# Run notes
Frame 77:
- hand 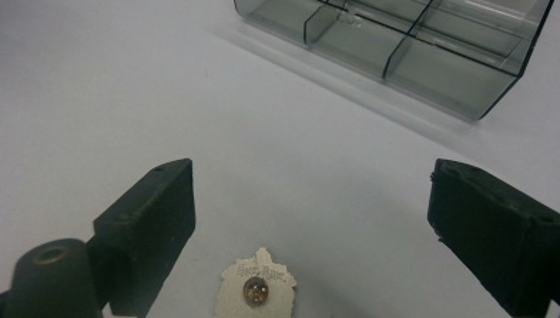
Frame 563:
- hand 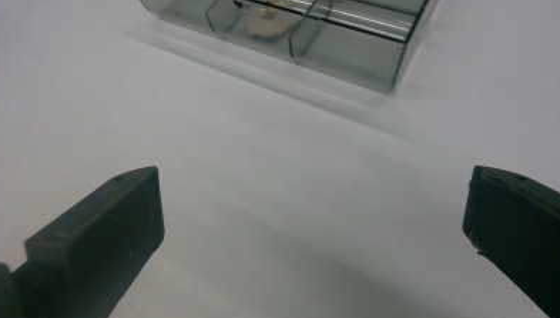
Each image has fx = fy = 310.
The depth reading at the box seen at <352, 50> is 15.4 centimetres.
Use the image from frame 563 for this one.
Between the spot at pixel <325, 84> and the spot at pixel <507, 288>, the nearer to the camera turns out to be the spot at pixel <507, 288>.
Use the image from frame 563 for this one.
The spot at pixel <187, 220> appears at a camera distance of 15.8 centimetres.
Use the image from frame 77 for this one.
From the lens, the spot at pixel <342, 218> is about 15.7 centimetres away.
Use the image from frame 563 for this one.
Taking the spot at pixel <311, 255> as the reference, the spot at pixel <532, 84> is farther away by 2.6 centimetres.
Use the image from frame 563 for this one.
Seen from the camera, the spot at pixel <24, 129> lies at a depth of 19.8 centimetres.
